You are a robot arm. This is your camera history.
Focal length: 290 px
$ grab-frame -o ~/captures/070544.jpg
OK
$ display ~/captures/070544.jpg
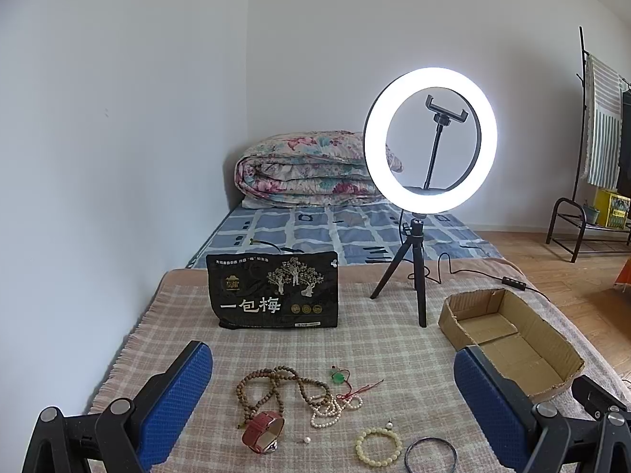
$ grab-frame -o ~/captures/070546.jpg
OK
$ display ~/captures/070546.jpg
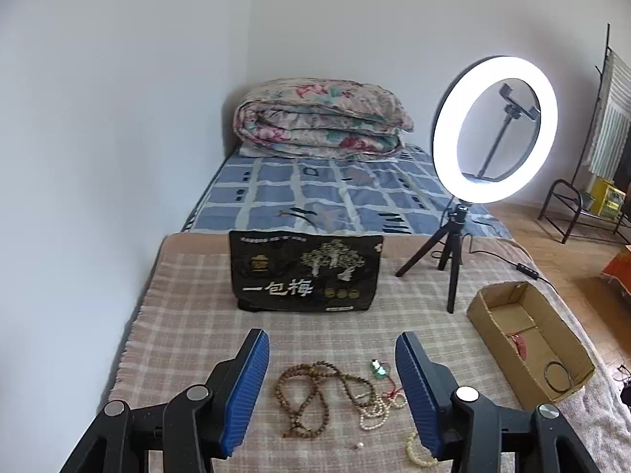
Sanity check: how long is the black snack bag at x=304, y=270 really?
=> 235 millimeters.
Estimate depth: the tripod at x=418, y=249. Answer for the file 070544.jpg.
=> Maybe 540 millimeters.
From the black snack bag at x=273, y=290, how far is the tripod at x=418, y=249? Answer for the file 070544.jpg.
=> Roughly 280 millimeters in a straight line.
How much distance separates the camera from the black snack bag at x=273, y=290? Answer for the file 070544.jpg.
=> About 519 millimeters from the camera.
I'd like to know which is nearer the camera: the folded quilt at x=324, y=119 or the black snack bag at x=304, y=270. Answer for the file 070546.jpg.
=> Should be the black snack bag.
